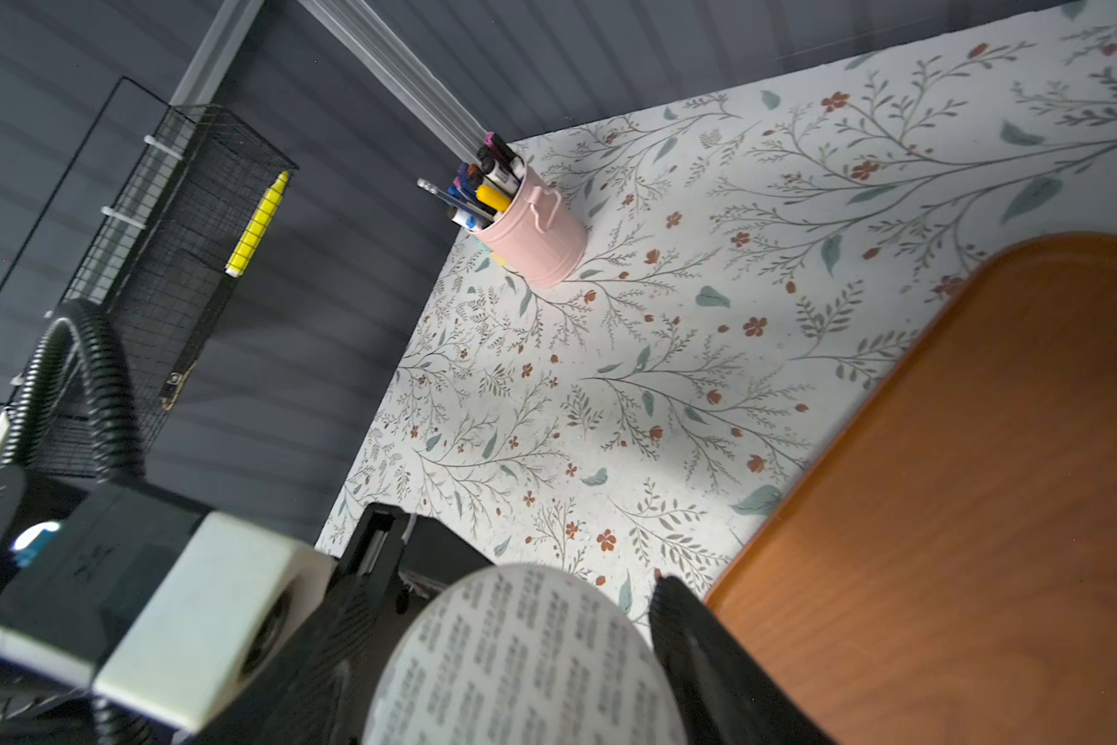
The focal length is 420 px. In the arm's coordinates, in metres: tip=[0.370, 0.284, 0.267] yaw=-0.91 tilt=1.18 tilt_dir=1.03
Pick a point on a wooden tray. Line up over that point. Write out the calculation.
Wooden tray: pixel (926, 595)
Spot straight below the gripper: (516, 602)
Error right in the picture: about 0.071 m
Error up in the picture: about 0.017 m
Picture right, in the arm's axes = (cos(yaw), sin(yaw)) = (cos(-0.91), sin(-0.91)) = (0.614, -0.790)
Picture up, in the arm's axes = (-sin(yaw), cos(yaw)) = (0.790, 0.614)
Move = error right * picture right + error up * picture up = 0.071 * (0.614, -0.790) + 0.017 * (0.790, 0.614) = (0.057, -0.046) m
New position = tip + move = (0.370, 0.284) + (0.057, -0.046) = (0.427, 0.238) m
Distance to move = sqrt(0.057^2 + (-0.046)^2) = 0.073 m
Lined up already (within 0.02 m)? 0.073 >= 0.02, so no
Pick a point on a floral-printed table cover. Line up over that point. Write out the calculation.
Floral-printed table cover: pixel (605, 418)
Spot straight below the gripper: (516, 602)
Error right in the picture: about -0.101 m (measured parallel to the ground, though from here the point appears right of the landing spot)
Error up in the picture: about 0.166 m
Picture right, in the arm's axes = (cos(yaw), sin(yaw)) = (cos(-0.91), sin(-0.91)) = (0.614, -0.790)
Picture up, in the arm's axes = (-sin(yaw), cos(yaw)) = (0.790, 0.614)
Move = error right * picture right + error up * picture up = -0.101 * (0.614, -0.790) + 0.166 * (0.790, 0.614) = (0.069, 0.182) m
New position = tip + move = (0.370, 0.284) + (0.069, 0.182) = (0.439, 0.466) m
Distance to move = sqrt(0.069^2 + 0.182^2) = 0.195 m
Lined up already (within 0.02 m)? 0.195 >= 0.02, so no
